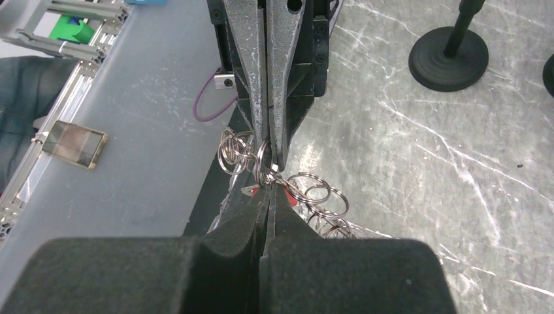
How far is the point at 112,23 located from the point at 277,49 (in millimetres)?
733

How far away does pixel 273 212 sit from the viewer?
10.2 centimetres

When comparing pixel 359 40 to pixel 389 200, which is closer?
pixel 389 200

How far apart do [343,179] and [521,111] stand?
26.7 cm

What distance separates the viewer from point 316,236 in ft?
0.263

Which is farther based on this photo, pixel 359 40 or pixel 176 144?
pixel 176 144

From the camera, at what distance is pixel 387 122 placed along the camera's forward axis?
0.442m

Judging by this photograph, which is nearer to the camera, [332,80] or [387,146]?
[387,146]

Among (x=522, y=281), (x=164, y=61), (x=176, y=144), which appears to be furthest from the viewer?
(x=164, y=61)

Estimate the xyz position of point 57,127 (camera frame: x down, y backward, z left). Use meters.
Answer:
(-0.063, -0.621, 0.497)

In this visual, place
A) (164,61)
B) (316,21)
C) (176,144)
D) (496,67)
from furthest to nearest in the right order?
(164,61) > (176,144) > (496,67) > (316,21)

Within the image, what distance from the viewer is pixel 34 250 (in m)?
0.551

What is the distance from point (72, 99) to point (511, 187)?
858 millimetres

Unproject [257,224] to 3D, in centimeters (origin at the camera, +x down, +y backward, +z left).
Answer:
(2.2, -9.1, 0.8)

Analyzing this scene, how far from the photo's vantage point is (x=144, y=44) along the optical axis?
638 mm

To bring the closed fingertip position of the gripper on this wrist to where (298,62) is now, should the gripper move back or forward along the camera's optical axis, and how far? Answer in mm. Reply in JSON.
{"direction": "forward", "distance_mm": 29}

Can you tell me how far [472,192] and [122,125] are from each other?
24.87 inches

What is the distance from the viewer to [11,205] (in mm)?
608

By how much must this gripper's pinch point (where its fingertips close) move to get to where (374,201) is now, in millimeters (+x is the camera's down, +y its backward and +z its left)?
(48, -264, -140)

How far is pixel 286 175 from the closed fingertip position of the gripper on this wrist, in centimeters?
31.1

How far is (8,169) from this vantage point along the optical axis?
78.9cm

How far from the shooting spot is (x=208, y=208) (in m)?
0.474

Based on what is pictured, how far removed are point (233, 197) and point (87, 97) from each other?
0.448m

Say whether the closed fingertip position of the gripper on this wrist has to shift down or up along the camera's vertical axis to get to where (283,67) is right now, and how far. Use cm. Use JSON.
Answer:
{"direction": "up", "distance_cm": 6.1}

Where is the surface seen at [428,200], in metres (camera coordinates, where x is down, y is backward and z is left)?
(0.063, -0.395, -0.204)

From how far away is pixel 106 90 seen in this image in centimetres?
62.8

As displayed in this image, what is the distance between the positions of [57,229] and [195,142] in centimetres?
32.9
